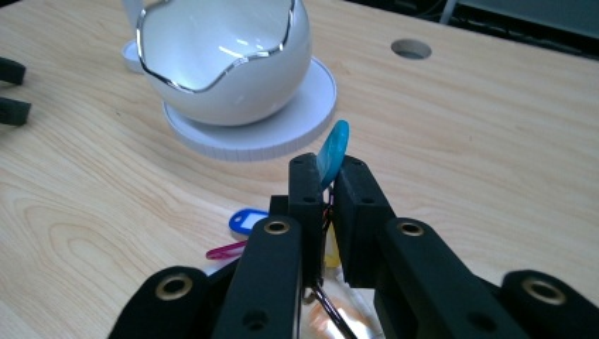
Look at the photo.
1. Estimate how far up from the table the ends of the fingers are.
~10.7 centimeters
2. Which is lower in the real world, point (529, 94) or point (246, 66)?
Point (529, 94)
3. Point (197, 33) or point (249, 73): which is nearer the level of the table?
Point (197, 33)
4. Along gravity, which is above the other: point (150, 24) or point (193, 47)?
Point (150, 24)
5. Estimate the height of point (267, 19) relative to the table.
~6.9 centimeters
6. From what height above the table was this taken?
~19.8 centimeters
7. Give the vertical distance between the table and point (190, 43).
~5.3 centimeters
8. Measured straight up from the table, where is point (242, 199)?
~0.0 centimeters
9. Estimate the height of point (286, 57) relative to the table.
~8.3 centimeters
